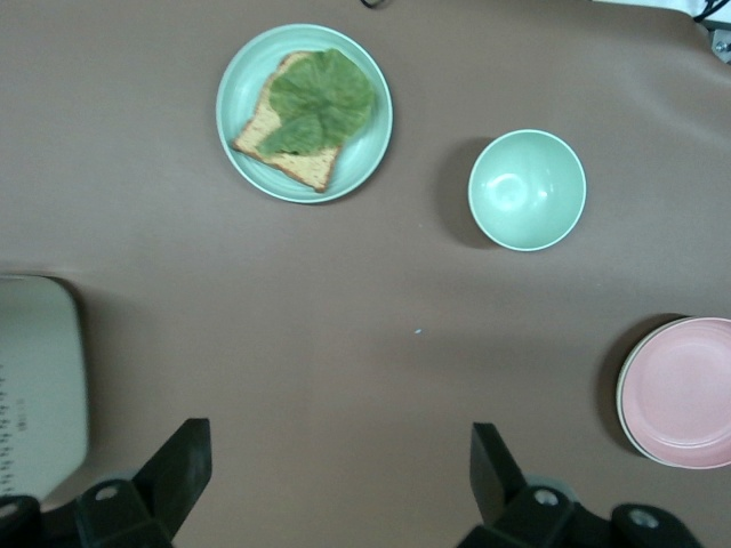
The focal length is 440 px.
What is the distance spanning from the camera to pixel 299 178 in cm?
51.3

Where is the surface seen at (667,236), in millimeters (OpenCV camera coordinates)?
(384, -54, 565)

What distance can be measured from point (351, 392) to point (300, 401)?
0.064 meters

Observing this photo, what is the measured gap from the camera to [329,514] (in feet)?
1.887

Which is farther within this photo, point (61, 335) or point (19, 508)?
point (61, 335)

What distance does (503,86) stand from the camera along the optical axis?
536 millimetres

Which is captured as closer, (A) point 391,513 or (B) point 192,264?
(B) point 192,264

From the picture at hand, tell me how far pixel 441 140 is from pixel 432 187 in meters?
0.057

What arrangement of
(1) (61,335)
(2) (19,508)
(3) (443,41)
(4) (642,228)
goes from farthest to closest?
(4) (642,228)
(3) (443,41)
(1) (61,335)
(2) (19,508)

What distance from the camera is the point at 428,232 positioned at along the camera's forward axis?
1.797 ft

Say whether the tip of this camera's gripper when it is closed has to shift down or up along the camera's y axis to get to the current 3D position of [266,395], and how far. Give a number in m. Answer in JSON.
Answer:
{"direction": "down", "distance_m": 0.085}

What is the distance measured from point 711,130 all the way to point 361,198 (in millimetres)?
450

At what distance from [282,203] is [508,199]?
27.5cm

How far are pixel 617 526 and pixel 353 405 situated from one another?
48.6cm

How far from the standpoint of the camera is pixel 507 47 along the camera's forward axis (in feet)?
1.744

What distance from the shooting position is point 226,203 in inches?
20.91

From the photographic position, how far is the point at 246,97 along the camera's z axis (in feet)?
1.666

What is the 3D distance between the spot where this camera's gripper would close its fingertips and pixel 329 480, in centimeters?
45.4

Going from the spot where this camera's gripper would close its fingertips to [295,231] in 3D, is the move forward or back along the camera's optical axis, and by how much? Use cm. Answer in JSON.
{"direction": "forward", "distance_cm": 37.4}

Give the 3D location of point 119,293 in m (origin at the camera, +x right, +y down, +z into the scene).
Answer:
(-0.303, 0.018, 0.534)

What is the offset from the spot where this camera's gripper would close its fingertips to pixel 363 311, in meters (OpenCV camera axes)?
(0.004, -0.022, 0.388)

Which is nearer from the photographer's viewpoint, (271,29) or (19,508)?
(19,508)

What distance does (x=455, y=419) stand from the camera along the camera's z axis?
1.878 ft

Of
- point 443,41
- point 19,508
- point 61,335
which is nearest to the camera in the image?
point 19,508

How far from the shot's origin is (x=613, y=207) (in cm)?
55.7

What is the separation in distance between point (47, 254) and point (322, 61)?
398 millimetres

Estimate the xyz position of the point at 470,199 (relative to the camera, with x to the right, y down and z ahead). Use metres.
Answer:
(0.113, -0.089, 0.494)
